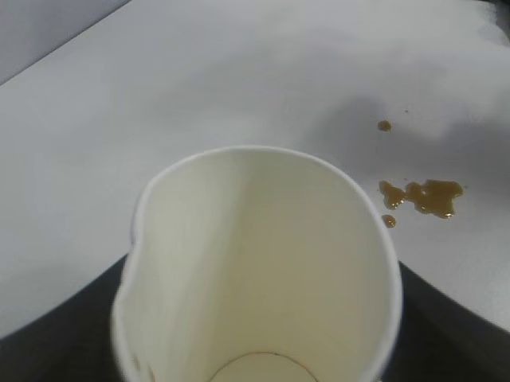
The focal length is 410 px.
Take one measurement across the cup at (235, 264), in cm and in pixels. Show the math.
Physical span: about 6.9 cm
Edge pixels: (126, 264), (397, 264)
Span in pixels = 397 - 126 = 271 px
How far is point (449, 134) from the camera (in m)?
0.272
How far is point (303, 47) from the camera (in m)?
0.326
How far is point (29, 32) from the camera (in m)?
0.314
